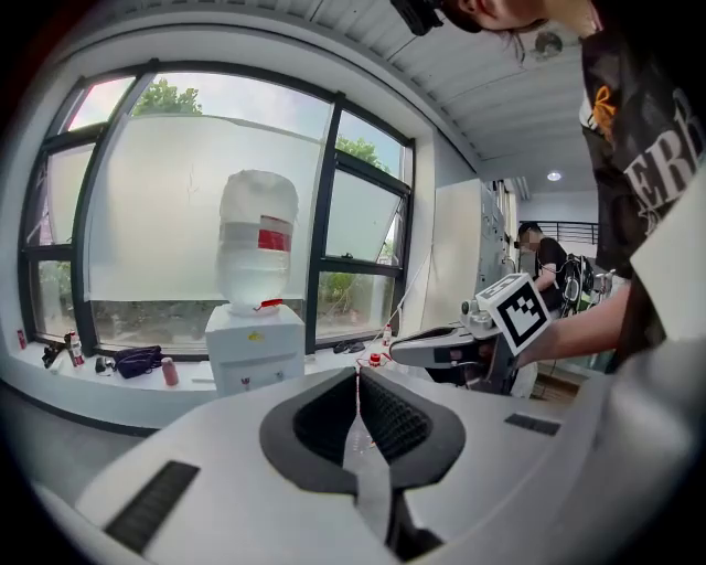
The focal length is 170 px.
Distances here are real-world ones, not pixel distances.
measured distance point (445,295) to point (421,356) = 126 centimetres
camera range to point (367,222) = 136 centimetres
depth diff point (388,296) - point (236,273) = 126 centimetres
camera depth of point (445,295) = 127 centimetres
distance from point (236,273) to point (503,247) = 232 centimetres
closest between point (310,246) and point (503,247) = point (310,246)
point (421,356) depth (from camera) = 19 centimetres
